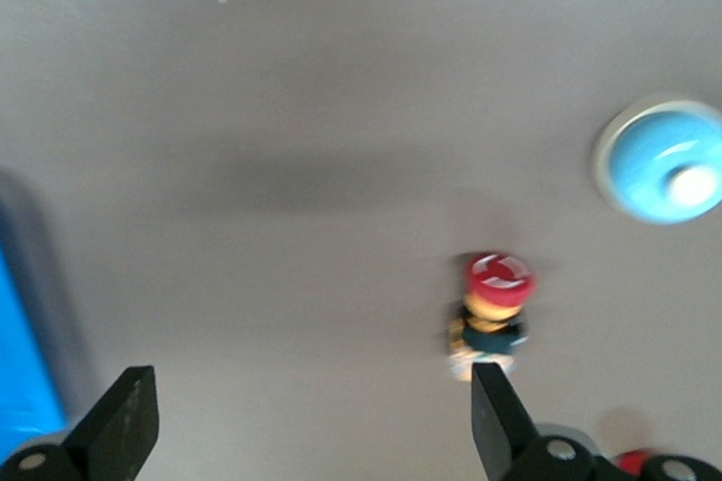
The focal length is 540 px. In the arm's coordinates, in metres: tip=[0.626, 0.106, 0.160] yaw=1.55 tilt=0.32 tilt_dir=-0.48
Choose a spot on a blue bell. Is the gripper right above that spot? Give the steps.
Blue bell: at (668, 159)
Spot straight below the gripper: (368, 173)
Gap right in the picture ~ 0.148 m
Gap up in the picture ~ 0.026 m
Picture right, in the arm's axes = (cos(yaw), sin(yaw)) = (cos(1.55), sin(1.55)) = (0.021, 1.000)
Picture up, in the arm's axes = (-sin(yaw), cos(yaw)) = (-1.000, 0.021)
Move = gap right * picture right + gap up * picture up = 0.148 * (0.021, 1.000) + 0.026 * (-1.000, 0.021) = (-0.023, 0.149) m
New position = tip + move = (0.626, 0.106) + (-0.023, 0.149) = (0.603, 0.255) m
Distance to move = sqrt((-0.023)**2 + 0.149**2) = 0.151 m
Lined up (within 0.02 m)? 0.151 >= 0.02, so no
